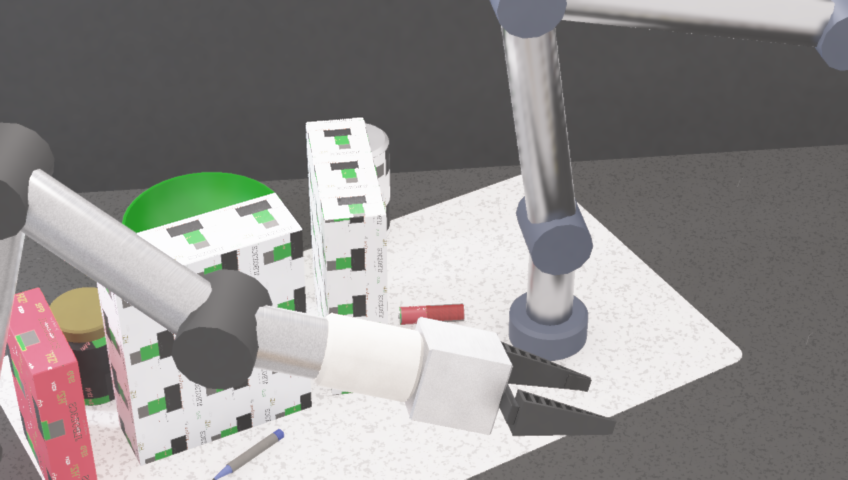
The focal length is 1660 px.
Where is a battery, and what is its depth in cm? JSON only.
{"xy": [432, 312], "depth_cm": 165.9}
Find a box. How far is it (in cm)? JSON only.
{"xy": [346, 223], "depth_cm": 146.3}
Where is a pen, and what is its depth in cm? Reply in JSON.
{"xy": [251, 453], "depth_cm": 151.3}
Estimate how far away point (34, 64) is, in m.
2.013
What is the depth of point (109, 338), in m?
1.470
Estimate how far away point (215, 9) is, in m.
1.994
